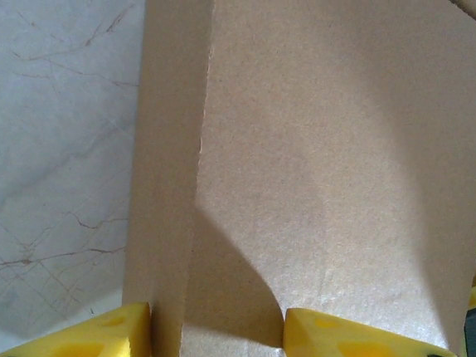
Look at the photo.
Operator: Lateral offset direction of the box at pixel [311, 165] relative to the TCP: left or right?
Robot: Looks like right.
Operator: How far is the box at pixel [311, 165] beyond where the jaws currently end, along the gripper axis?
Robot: Close to 0.7in.
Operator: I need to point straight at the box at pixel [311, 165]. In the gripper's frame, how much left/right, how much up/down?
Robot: It's 1.0in right and 1.6in up.
